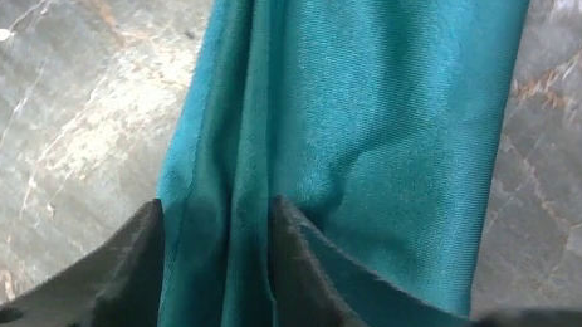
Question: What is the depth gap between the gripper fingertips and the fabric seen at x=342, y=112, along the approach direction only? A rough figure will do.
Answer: 2 cm

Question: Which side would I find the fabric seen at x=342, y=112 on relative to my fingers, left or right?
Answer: right

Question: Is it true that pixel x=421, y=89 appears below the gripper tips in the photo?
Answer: no

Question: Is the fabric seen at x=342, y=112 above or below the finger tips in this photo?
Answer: above

